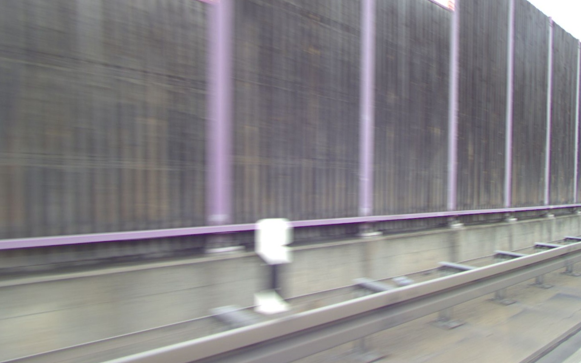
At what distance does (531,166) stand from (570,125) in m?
2.54

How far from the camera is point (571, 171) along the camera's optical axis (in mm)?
9652

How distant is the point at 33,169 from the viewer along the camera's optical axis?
294cm

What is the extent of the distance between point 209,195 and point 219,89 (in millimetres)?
915

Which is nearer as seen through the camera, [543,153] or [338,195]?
[338,195]

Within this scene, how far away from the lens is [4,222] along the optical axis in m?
2.85

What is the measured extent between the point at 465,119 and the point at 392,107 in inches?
72.2

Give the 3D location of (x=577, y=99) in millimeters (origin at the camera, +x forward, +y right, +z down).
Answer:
(9919, 6907, -1905)

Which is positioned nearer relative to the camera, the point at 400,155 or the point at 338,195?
the point at 338,195

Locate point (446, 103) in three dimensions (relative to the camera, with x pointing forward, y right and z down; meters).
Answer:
(6.14, 2.29, -1.11)

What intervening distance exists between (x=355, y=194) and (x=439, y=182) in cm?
178

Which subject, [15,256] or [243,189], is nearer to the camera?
[15,256]

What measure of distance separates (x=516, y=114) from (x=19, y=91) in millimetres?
7736

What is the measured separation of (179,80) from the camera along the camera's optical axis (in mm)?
3591

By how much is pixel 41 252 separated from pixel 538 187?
867 cm

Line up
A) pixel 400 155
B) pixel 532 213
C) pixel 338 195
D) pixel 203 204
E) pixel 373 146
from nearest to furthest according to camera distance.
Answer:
pixel 203 204 < pixel 338 195 < pixel 373 146 < pixel 400 155 < pixel 532 213

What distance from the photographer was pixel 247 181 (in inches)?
160

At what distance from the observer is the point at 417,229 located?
227 inches

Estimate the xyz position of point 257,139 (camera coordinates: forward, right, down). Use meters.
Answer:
(4.02, -0.31, -0.38)

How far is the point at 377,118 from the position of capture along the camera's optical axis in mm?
5152

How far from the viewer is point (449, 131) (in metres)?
6.21

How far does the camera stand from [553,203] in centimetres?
900

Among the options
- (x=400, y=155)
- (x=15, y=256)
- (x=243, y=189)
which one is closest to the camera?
(x=15, y=256)
